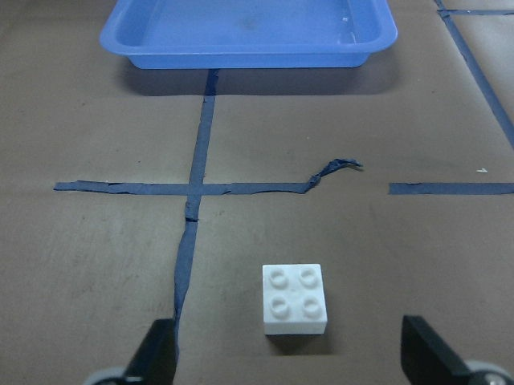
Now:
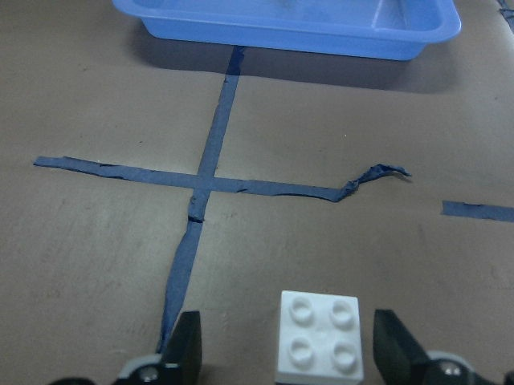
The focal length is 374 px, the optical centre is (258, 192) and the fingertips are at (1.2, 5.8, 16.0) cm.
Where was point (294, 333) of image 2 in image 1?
[273, 294]
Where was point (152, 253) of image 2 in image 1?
[160, 250]
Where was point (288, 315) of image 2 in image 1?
[268, 282]
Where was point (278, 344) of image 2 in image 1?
[263, 304]
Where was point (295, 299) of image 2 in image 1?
[273, 270]
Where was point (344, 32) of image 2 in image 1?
[299, 52]
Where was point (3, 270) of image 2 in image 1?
[44, 276]
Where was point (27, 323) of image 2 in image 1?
[70, 313]
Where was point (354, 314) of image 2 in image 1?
[317, 276]
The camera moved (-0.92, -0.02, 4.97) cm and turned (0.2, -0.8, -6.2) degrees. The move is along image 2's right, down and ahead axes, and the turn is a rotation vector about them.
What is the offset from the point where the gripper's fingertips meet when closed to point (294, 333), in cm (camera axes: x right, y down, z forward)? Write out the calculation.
In image 1: (273, 294)
Lens distortion: small
Without the rotation = (273, 294) rotated by (-0.2, 0.8, 6.2) degrees = (267, 297)
Disparity in y = 297 - 333 = -36 px
Pixels from centre = 297 - 192 = 105 px
Depth = (focal length × move down - pixels from centre × move ahead) / disparity = (374 × (-0.02) - 105 × 4.97) / (-36) = (-7.48 - 521.85) / (-36) = -529.33 / (-36) = 14.7 cm
Right of the camera = (x - centre x) × depth / focal length = (294 - 258) × 14.7 / 374 = 1.4 cm
Down from the camera = (y - centre y) × depth / focal length = (333 - 192) × 14.7 / 374 = 5.5 cm
From the fingertips = (right, down, depth) - fingertips = (1.4, 5.5, 14.7) - (1.2, 5.8, 16.0) = (0.2, -0.3, -1.3) cm
Between the fingers? yes
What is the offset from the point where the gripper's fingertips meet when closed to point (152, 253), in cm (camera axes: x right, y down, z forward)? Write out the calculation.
In image 1: (160, 250)
Lens distortion: small, but the shift is too small to rely on once the turn is undone
Depth ≈ 18.8 cm
Right of the camera = (x - centre x) × depth / focal length = (152 - 258) × 18.8 / 374 = -5.3 cm
Down from the camera = (y - centre y) × depth / focal length = (253 - 192) × 18.8 / 374 = 3.1 cm
From the fingertips = (right, down, depth) - fingertips = (-5.3, 3.1, 18.8) - (1.2, 5.8, 16.0) = (-6.5, -2.7, 2.8) cm
Between the fingers? no
